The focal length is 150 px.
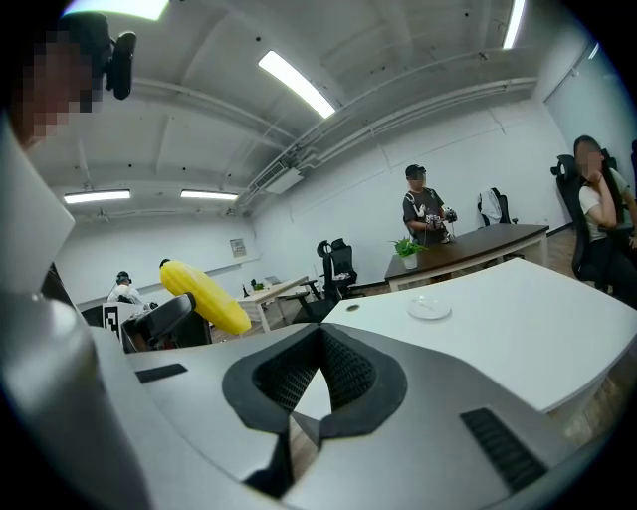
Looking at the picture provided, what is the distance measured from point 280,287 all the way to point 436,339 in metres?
2.07

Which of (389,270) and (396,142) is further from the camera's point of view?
(396,142)

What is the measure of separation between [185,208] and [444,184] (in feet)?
19.39

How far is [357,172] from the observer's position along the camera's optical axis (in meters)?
2.90

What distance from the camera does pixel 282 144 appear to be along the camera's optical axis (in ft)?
9.00

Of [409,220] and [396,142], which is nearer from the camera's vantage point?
[409,220]

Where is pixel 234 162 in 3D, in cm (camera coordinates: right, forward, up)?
(-190.1, 283.7, 194.4)

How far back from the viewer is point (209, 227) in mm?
3800

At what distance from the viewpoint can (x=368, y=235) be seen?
298.6 cm

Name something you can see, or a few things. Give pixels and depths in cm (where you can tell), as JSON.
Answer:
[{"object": "corn cob", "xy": [204, 296], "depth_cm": 16.2}, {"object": "plate", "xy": [429, 311], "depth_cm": 40.1}, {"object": "white counter", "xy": [528, 329]}, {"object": "brown desk", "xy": [478, 244]}, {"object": "small green plant", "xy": [408, 247], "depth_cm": 91.0}]

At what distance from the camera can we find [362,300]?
72.3 centimetres

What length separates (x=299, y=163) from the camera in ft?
9.67

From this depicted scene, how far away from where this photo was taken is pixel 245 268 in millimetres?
4466

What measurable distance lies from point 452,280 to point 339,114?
3136 millimetres

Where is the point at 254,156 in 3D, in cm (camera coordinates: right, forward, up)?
(-146.3, 291.9, 208.6)

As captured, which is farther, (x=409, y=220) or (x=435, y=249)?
(x=409, y=220)

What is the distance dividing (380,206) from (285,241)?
2.69 metres

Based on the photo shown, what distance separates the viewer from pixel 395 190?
2.57m
